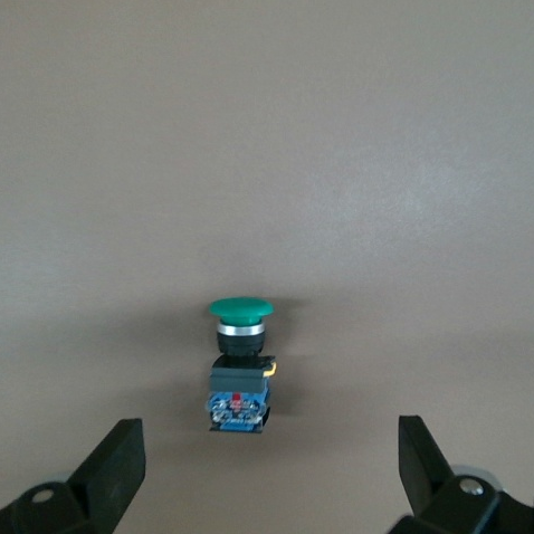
Pointing the fingers straight at the small green-capped push button @ column 236, row 311 calls for a shift of 26 mm left and 23 mm up.
In the gripper's forward direction, the gap from the tips to the small green-capped push button @ column 236, row 311 measures 98 mm.
